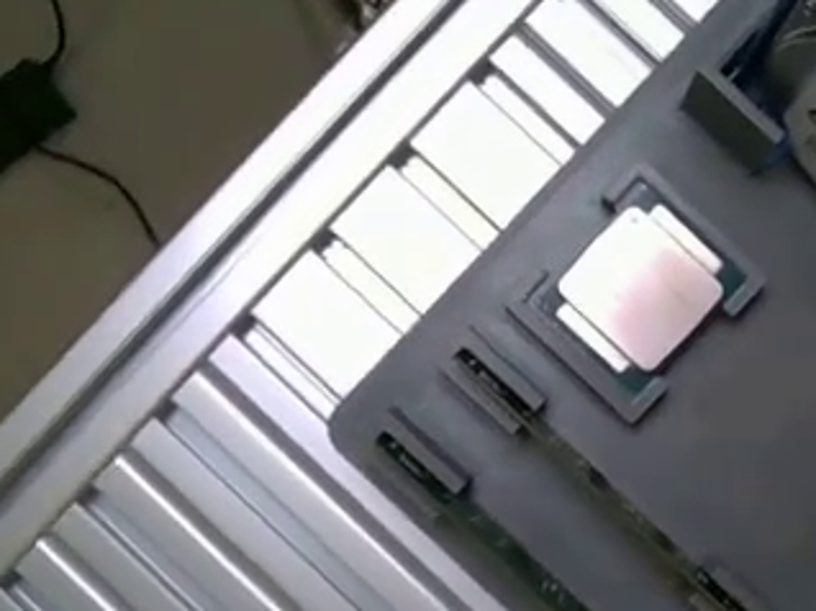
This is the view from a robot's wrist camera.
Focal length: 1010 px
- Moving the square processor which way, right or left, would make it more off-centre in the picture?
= right
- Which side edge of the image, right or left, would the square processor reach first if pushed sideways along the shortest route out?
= right
